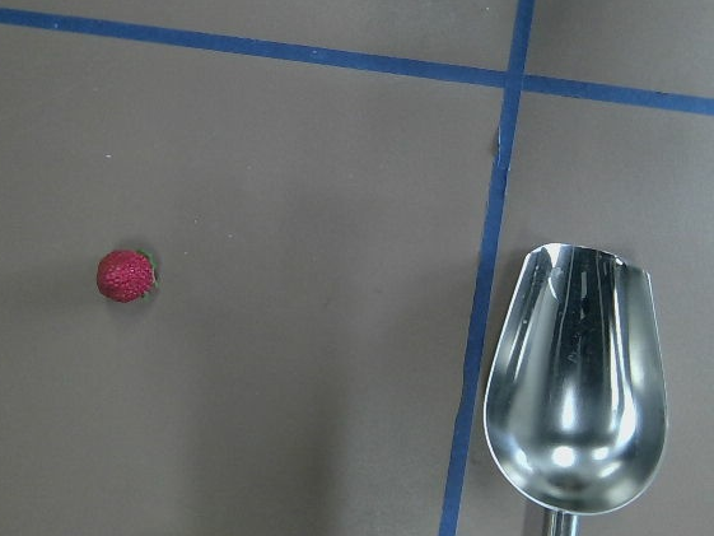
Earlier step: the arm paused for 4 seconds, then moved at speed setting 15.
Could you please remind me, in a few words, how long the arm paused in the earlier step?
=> 4 seconds
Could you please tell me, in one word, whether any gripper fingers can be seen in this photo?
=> No
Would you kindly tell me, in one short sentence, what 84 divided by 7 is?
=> 84 divided by 7 is 12.
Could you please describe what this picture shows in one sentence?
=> A red strawberry and a shiny metal scoop lie on a grey surface crossed by blue lines.
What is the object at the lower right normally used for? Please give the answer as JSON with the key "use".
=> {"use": "scooping up and transferring loose food or ice"}
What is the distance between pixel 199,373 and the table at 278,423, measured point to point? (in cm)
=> 5.7 cm
